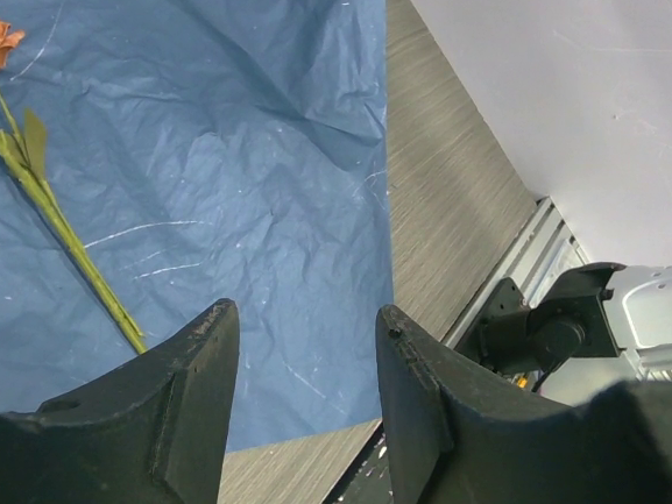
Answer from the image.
Can you tell me whether point x=502, y=331 or point x=322, y=310 is closer to the camera?
Answer:
point x=322, y=310
depth from camera for point x=636, y=306
Answer:
roughly 43.0 cm
What's the camera's distance to point x=408, y=210?
Answer:
roughly 55.3 cm
How far does point x=131, y=437 lie from the point of view of this shot?
Answer:
roughly 6.0 cm
Can you tell how far point x=329, y=331 is from the camera?
Answer:
roughly 42.2 cm
